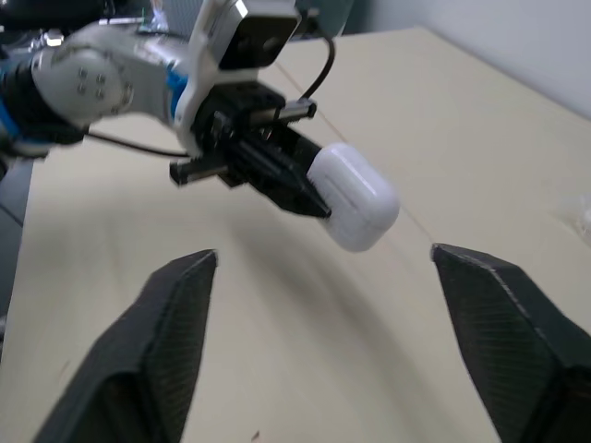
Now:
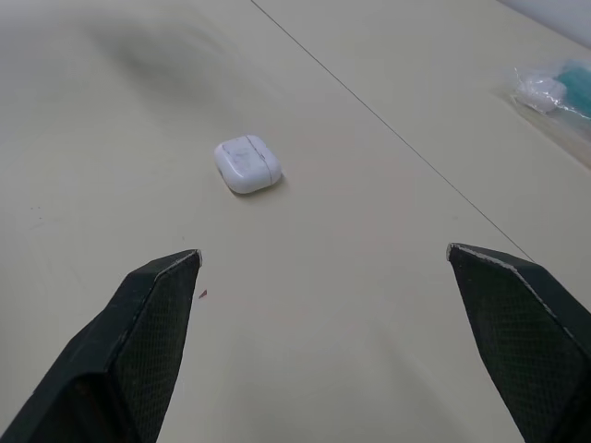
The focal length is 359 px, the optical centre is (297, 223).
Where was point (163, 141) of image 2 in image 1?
[232, 263]
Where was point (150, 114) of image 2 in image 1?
[223, 234]
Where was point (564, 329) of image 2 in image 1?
on the gripper
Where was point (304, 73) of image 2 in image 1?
hidden
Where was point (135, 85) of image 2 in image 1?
[211, 202]
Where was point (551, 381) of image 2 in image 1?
on the gripper
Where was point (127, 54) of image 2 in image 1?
hidden
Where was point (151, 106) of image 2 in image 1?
[224, 225]
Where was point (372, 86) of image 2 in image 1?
[428, 208]
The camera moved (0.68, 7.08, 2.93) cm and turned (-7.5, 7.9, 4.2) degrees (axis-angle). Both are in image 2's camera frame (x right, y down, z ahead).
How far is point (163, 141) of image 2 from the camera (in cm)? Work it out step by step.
In image 1: (232, 263)
Lens distortion: small
Corrected for the turn = (232, 263) rotated by (7.5, -7.9, -4.2) degrees = (181, 223)
Shift in y = 223 − 141 = 82 px
Pixels from centre = 223 − 223 = 0 px
Depth = (focal length × move down − pixels from centre × move ahead) ÷ shift = (359 × 7.08 − 0 × 2.93) ÷ 82 = (2541.72 − 0) ÷ 82 = 2541.72 ÷ 82 = 31.0 cm
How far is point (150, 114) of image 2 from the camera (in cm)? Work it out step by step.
In image 1: (223, 234)
Lens distortion: small
Corrected for the turn = (223, 234) rotated by (7.5, -7.9, -4.2) degrees = (168, 194)
Shift in y = 194 − 114 = 80 px
Pixels from centre = 194 − 223 = -29 px
Depth = (focal length × move down − pixels from centre × move ahead) ÷ shift = (359 × 7.08 − (-29) × 2.93) ÷ 80 = (2541.72 − (-84.97)) ÷ 80 = 2626.69 ÷ 80 = 32.8 cm
